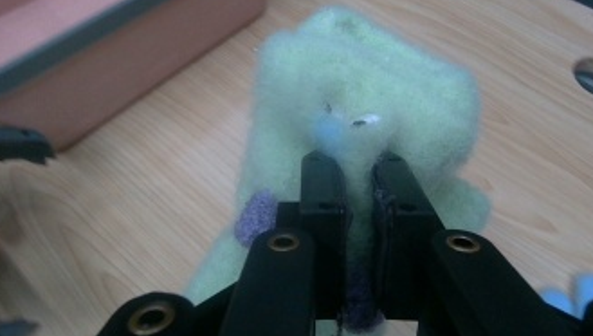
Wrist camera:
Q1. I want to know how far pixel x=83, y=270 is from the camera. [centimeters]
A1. Around 25.5 cm

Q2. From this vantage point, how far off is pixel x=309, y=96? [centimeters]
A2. Around 9.1 cm

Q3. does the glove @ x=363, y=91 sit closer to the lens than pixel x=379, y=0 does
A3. Yes

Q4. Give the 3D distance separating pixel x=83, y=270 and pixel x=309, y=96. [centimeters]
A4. Around 23.1 cm

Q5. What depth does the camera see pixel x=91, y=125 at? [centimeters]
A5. Around 30.1 cm

